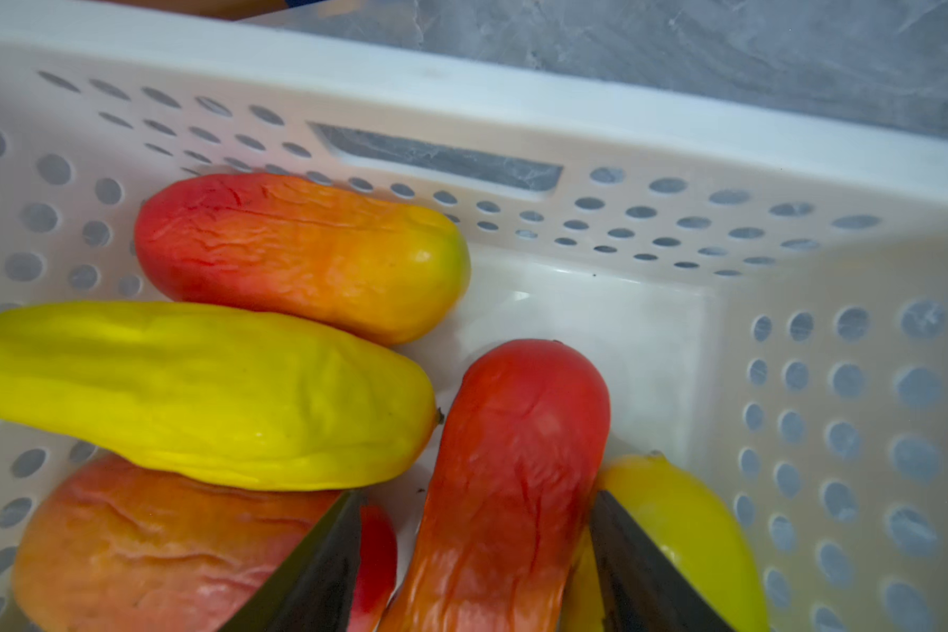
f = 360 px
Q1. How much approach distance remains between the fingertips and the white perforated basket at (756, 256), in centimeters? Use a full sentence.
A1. Moving straight along its axis, the tool tip reaches the level of the white perforated basket at (756, 256) after 4.4 centimeters.

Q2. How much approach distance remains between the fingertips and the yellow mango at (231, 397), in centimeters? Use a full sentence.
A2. Moving straight along its axis, the tool tip reaches the level of the yellow mango at (231, 397) after 1.1 centimeters.

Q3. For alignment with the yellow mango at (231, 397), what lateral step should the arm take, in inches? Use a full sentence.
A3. Taken left-right from the claw, the yellow mango at (231, 397) is located 2.6 inches to the left.

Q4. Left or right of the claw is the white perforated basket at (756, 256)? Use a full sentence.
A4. To reach the white perforated basket at (756, 256), the hand has to go right.

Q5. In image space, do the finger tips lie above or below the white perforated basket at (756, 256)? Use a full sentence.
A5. In the shot, the finger tips are below the white perforated basket at (756, 256).

